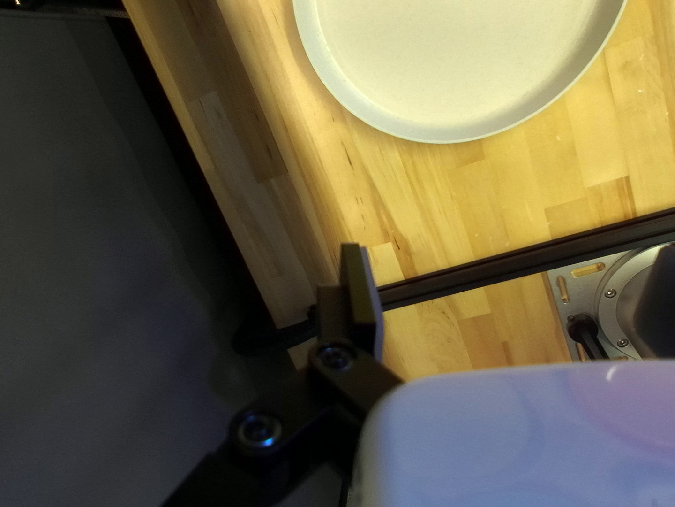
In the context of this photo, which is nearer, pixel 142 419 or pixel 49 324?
pixel 49 324

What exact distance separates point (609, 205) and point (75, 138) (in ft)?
1.654

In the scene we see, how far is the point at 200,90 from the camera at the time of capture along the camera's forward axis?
46.9 centimetres

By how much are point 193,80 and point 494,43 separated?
266 millimetres

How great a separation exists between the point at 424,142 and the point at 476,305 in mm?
177

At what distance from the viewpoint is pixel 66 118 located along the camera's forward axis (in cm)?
47.7

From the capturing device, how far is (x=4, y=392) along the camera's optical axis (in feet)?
1.086

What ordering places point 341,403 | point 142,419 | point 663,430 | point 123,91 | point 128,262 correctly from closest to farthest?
point 663,430 < point 341,403 < point 142,419 < point 128,262 < point 123,91

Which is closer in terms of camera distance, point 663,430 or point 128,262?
point 663,430

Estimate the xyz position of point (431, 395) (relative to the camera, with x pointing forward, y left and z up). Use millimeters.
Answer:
(76, -14, -22)

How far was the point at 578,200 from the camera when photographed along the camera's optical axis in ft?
1.522

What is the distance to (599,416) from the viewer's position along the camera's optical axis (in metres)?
0.073

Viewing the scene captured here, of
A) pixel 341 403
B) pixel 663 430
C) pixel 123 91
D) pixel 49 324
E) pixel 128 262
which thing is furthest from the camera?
pixel 123 91

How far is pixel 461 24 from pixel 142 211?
14.31 inches

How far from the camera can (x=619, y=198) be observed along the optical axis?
1.506ft

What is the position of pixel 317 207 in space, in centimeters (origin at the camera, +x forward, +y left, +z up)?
(49.8, 2.0, 4.6)

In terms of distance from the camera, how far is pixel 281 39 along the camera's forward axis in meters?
0.442

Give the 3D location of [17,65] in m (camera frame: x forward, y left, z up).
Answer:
(0.441, 0.293, 0.171)

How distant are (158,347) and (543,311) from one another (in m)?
0.383

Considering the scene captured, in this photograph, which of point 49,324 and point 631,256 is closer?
point 49,324

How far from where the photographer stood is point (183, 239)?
0.588 m

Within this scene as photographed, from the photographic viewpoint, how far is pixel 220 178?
500 mm
